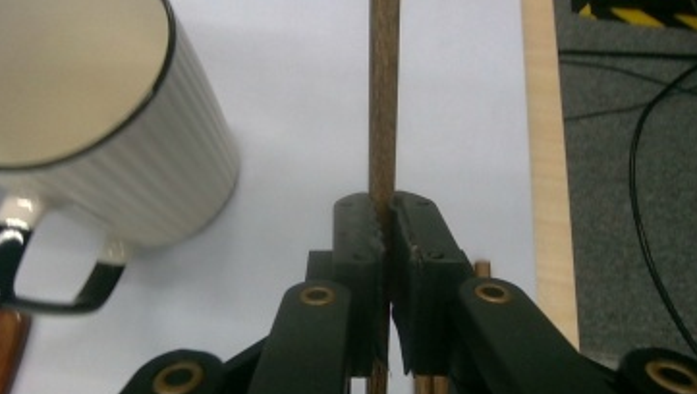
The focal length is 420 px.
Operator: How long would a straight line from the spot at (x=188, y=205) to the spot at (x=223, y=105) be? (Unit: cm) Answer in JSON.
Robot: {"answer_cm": 8.2}
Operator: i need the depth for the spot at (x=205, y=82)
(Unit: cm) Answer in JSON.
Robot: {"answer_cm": 17.0}
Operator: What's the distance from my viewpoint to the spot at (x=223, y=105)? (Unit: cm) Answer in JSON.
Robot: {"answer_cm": 24.3}
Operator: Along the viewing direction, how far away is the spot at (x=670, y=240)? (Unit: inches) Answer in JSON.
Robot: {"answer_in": 36.0}
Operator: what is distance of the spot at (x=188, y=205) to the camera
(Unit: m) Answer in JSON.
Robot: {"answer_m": 0.184}
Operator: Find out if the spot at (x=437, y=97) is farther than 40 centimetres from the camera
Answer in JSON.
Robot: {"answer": false}
